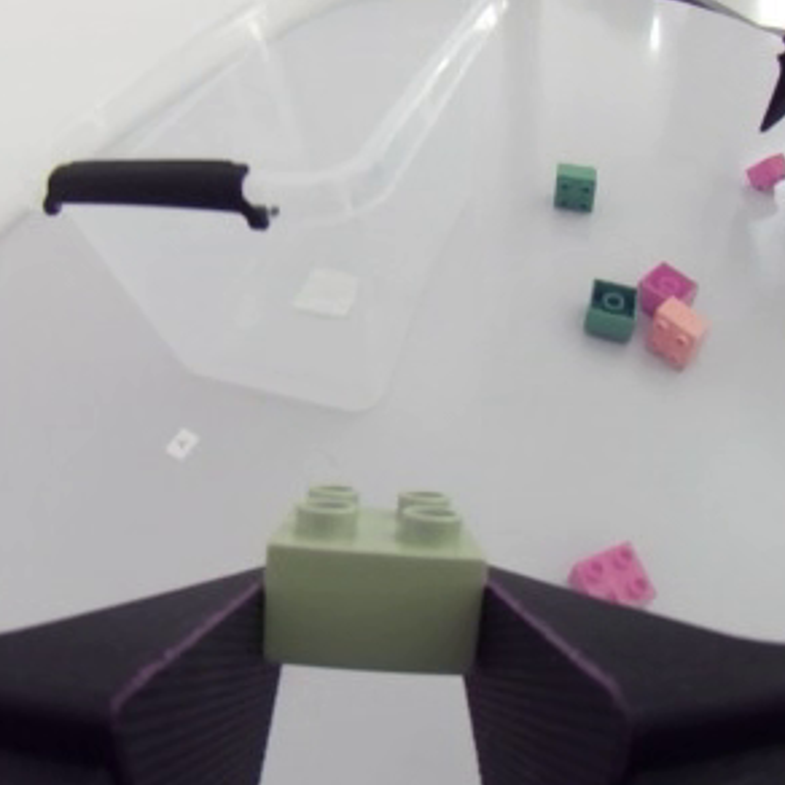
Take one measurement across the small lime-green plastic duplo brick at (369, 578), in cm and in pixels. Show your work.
True size ~ 3.3 cm
Endpoints: (264, 572), (482, 586)
Size in pixels = sqrt((482 - 264)**2 + (586 - 572)**2) = 218 px
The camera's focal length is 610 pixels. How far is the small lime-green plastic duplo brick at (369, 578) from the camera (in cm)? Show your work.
Distance = focal length * true size / size in pixels = 610 * 3.3 / 218 = 9.2 cm
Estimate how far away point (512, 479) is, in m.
0.320
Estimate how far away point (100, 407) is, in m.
0.384
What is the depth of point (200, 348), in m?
0.351
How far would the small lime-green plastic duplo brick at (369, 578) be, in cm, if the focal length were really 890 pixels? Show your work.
Distance = focal length * true size / size in pixels = 890 * 3.3 / 218 = 13.5 cm
